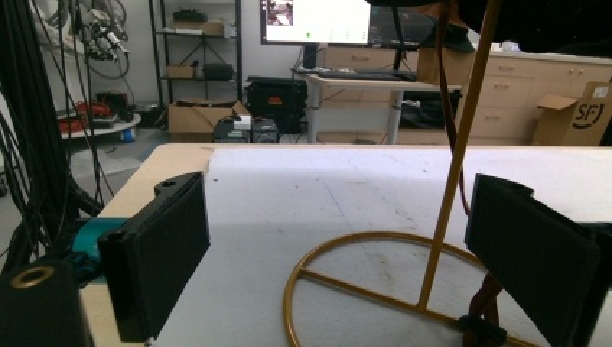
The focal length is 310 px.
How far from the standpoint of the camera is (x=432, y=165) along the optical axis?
456mm

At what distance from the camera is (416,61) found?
1996 mm

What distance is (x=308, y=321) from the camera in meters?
0.178

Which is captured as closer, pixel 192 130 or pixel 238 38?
pixel 192 130

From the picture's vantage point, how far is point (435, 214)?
1.031ft

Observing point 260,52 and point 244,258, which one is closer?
point 244,258

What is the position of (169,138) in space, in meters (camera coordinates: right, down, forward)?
(-1.170, -0.300, 2.703)

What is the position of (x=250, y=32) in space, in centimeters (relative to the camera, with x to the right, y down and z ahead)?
(-51.1, -132.1, 293.8)

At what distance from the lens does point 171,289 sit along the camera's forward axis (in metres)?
0.072

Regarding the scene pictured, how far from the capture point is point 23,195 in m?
0.938

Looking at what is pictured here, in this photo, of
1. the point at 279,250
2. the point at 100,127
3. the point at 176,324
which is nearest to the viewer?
the point at 176,324

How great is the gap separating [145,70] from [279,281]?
3265 millimetres

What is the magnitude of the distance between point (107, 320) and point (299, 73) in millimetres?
1837

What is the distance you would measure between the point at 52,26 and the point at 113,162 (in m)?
1.025

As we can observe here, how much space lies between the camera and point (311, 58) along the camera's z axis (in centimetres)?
183.3

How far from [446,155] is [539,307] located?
18.53 inches

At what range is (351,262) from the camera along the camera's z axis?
0.762ft

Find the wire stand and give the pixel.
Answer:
(404, 266)
